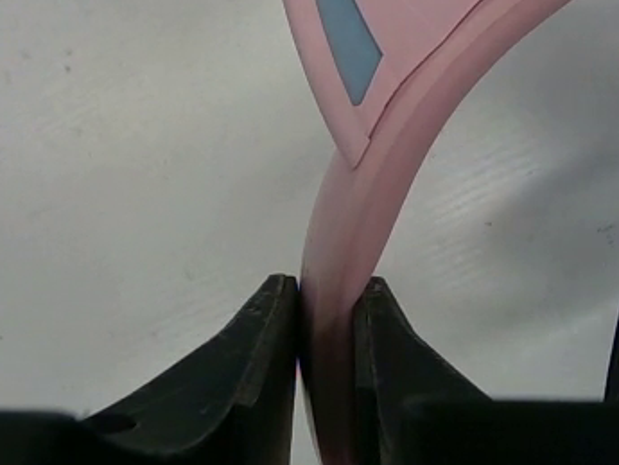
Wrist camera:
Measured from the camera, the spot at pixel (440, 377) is 8.9 centimetres away.
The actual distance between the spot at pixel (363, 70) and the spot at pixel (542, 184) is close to 21.4 centimetres.
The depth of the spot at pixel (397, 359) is 9.6 centimetres.
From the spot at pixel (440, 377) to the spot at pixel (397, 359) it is 0.9 centimetres.
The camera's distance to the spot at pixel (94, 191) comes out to 31.3 centimetres.
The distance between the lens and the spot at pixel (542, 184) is 30.8 centimetres.
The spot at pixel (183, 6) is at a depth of 29.6 centimetres.
